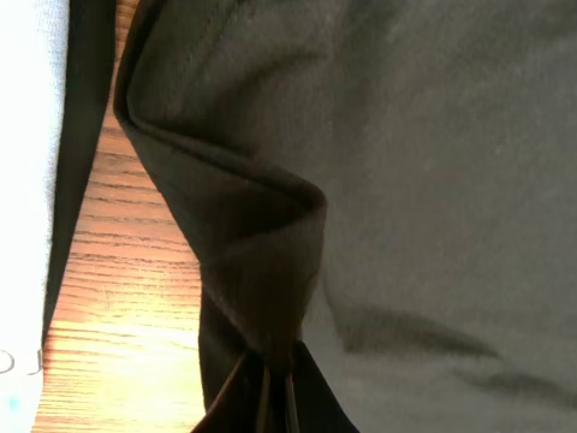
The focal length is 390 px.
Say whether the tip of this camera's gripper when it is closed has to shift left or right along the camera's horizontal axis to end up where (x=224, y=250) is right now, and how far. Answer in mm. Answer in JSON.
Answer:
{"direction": "left", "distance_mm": 26}

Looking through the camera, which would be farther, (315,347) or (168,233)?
(315,347)

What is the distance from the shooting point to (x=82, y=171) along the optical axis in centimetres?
14.9

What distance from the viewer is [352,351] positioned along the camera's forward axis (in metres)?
0.222

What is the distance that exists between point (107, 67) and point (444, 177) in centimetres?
14.7

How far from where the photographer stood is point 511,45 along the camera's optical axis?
15.8 cm

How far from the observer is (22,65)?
0.121 meters

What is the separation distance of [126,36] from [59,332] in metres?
0.141

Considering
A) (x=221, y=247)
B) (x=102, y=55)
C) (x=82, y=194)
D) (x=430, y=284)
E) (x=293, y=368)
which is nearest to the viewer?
(x=293, y=368)

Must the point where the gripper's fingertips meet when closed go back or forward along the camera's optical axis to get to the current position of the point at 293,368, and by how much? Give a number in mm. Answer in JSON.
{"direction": "back", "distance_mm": 20}

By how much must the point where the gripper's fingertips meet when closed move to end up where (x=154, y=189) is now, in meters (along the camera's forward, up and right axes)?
(0.065, 0.045, -0.052)

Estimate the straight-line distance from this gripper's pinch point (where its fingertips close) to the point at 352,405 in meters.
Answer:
0.178

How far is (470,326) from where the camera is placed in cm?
23.0

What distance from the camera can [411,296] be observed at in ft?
0.698

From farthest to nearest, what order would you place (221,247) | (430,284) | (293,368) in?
(430,284) → (221,247) → (293,368)

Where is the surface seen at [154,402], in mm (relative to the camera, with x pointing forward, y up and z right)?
(218, -105, -76)

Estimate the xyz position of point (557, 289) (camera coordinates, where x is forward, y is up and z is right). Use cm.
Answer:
(22.8, -4.2, 15.6)

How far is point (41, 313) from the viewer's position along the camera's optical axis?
0.169 meters

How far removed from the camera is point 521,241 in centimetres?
20.7

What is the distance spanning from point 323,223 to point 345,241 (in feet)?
0.051

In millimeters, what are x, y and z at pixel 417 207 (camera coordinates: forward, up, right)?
(187, 4, 61)

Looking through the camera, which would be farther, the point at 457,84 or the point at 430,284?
the point at 430,284

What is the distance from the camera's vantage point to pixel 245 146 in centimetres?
15.9

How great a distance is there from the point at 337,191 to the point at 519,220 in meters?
0.100

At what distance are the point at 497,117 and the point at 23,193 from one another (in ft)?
0.641

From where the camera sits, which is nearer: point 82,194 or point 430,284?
point 82,194

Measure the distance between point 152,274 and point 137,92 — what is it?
82mm
